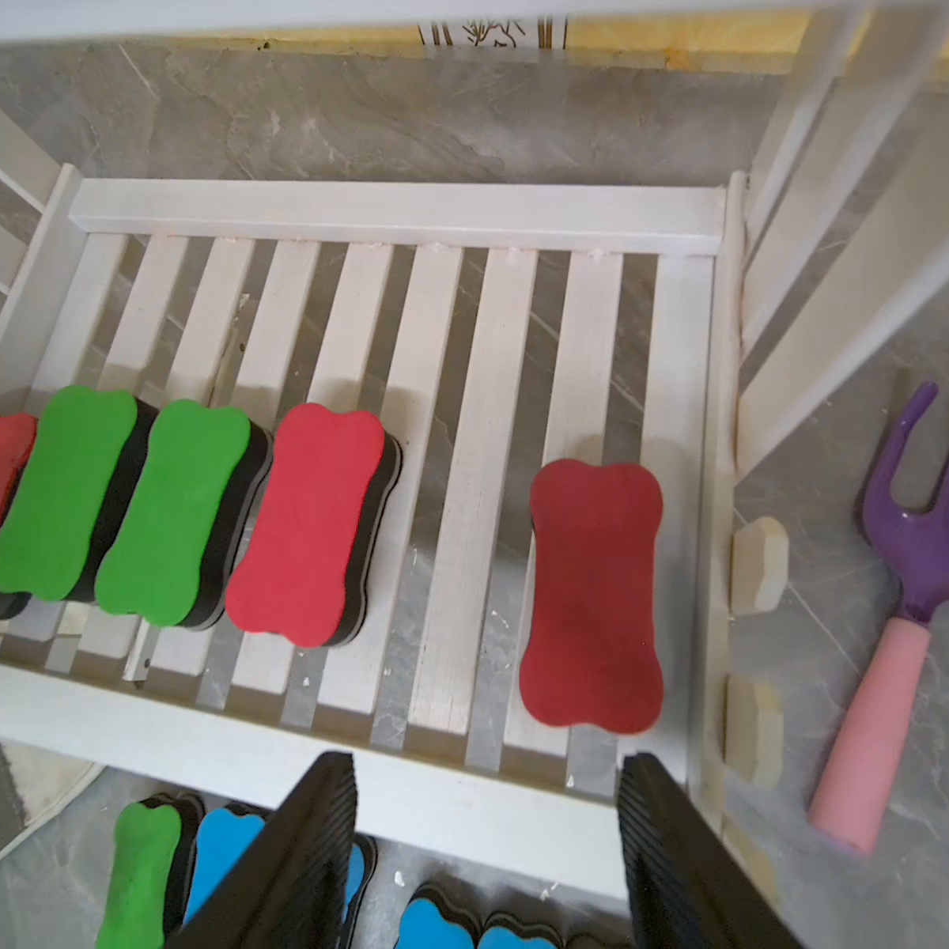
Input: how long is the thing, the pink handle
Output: Approx. 10.0 centimeters.
